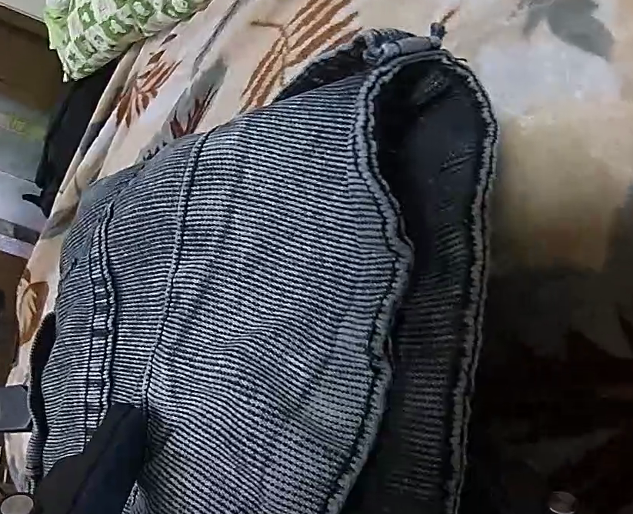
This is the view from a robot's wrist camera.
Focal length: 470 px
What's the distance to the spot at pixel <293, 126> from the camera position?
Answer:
Around 3.9 inches
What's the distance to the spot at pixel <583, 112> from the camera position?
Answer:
Around 4.2 inches
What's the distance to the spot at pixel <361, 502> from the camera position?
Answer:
Around 2.9 inches
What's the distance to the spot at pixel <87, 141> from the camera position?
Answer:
Around 25.1 inches
